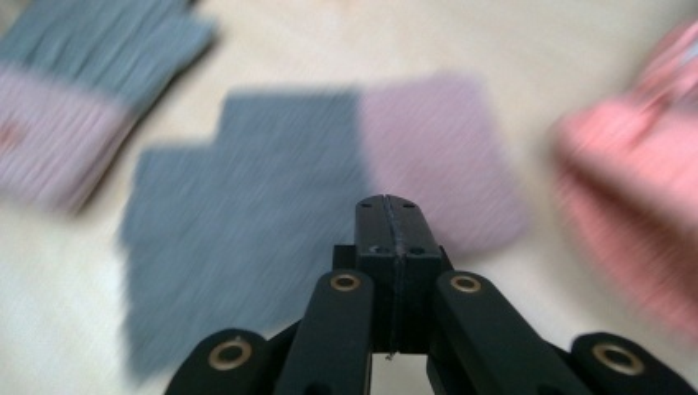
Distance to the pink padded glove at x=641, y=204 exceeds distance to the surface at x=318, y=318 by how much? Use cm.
7
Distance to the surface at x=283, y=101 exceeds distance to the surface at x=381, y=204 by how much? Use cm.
7
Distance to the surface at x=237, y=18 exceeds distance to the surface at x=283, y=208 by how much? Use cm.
4
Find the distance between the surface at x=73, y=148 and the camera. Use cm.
16
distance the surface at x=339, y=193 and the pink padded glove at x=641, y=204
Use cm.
11
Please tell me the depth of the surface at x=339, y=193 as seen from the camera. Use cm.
15
